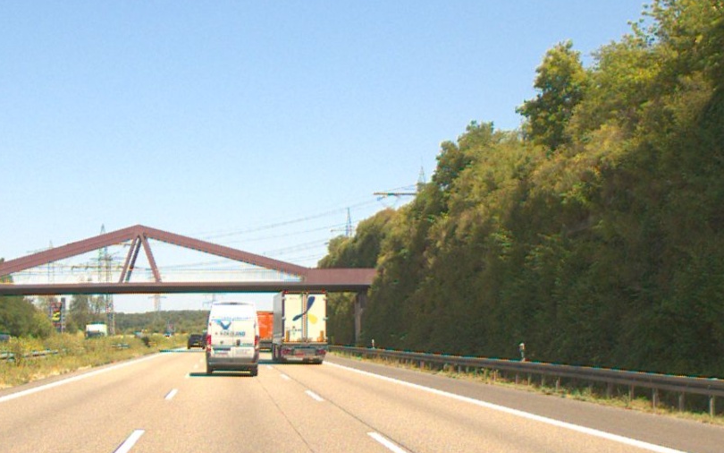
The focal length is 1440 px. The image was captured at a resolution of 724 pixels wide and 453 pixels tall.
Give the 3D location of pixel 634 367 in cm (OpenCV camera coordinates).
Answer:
(768, 382, 4142)

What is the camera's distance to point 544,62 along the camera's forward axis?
67.3 m

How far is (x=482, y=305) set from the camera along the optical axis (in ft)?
236

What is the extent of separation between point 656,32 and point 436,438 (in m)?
31.5

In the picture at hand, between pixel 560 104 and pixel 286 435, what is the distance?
149 ft

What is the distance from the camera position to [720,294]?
3706 cm

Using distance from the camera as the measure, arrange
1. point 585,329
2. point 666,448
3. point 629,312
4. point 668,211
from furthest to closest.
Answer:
point 585,329
point 629,312
point 668,211
point 666,448

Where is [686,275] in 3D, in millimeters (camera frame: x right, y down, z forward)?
(8668, 1274, 39357)

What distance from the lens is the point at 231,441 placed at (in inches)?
802

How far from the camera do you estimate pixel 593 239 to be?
53355mm

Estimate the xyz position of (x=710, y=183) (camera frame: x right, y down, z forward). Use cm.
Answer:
(911, -105, 3882)

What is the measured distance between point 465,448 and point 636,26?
106ft

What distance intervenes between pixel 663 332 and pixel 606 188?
34.7 ft

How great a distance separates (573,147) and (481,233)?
1739 cm

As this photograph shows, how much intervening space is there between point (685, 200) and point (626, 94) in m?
8.59

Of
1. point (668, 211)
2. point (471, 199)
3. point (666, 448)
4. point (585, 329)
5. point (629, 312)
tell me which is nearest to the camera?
point (666, 448)

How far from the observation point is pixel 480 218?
78.8m

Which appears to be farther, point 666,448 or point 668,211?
point 668,211

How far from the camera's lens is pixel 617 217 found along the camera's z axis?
4948 centimetres

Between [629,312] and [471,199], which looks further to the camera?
[471,199]

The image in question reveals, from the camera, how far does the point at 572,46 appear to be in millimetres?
66345

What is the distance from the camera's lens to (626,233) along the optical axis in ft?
154
